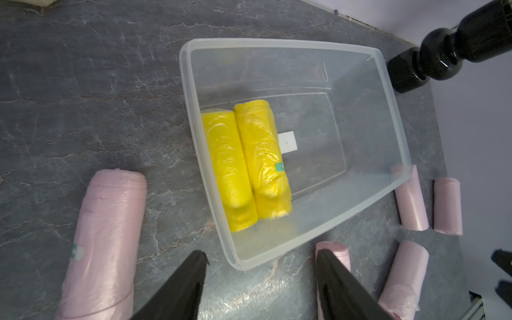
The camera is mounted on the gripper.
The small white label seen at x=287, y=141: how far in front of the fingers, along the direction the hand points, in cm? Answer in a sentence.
Measured along the approach axis, the fingertips are short of the small white label seen at x=287, y=141 by 21.1 centimeters.

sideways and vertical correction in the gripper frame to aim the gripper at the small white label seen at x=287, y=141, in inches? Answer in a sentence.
The gripper should go 1.9 inches to the right and 0.9 inches down.

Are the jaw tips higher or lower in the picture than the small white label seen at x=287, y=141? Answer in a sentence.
In the picture, the jaw tips appear lower than the small white label seen at x=287, y=141.

